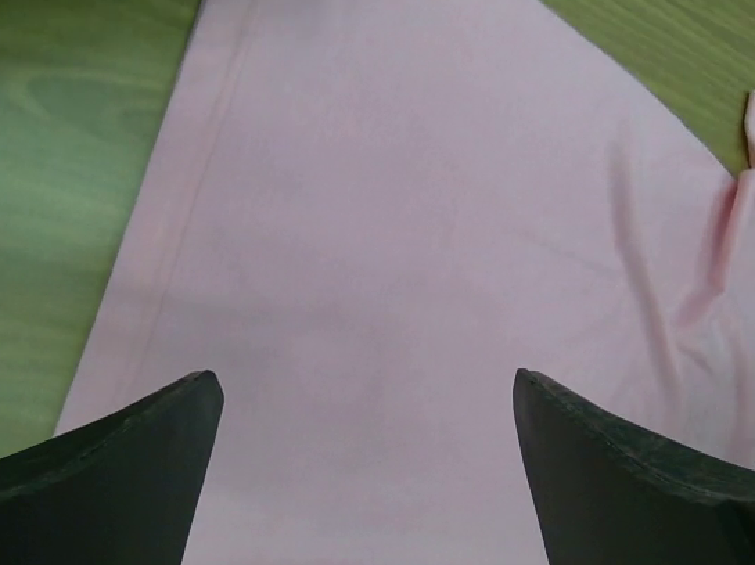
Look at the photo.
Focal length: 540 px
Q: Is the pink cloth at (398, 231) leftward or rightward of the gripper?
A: right
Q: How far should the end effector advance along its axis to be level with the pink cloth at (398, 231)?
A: 12.7 centimeters ahead.
